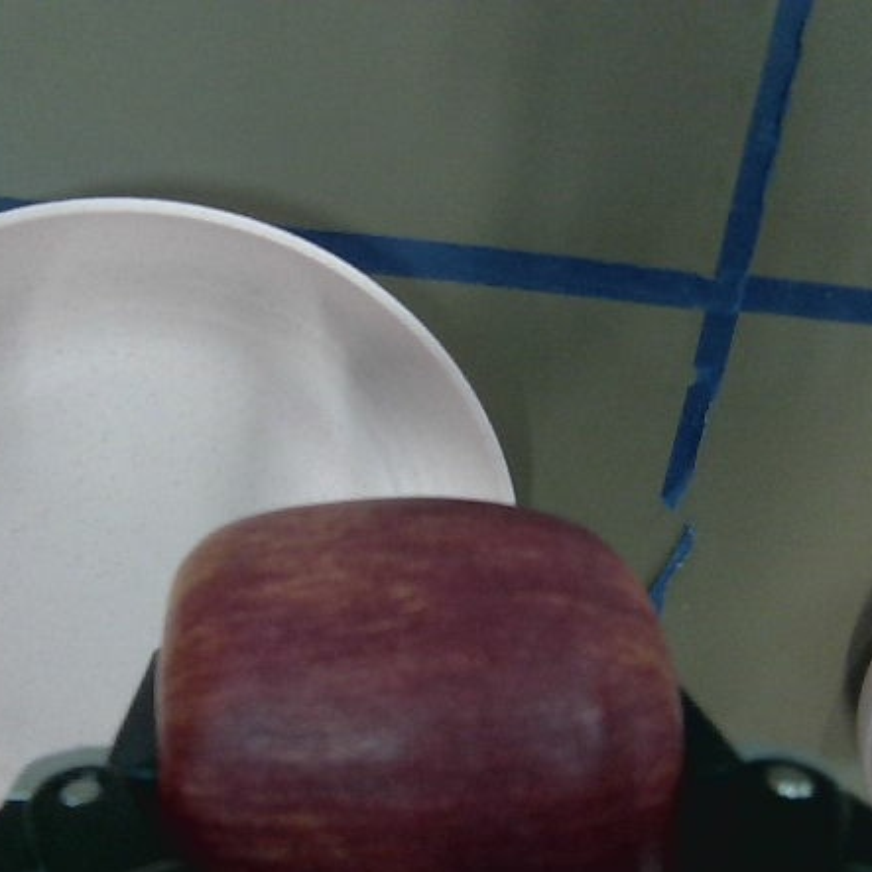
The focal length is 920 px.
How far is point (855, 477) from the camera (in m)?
0.28
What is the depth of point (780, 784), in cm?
10.3
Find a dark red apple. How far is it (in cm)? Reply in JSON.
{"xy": [422, 709], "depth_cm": 11.2}
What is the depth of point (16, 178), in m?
0.22
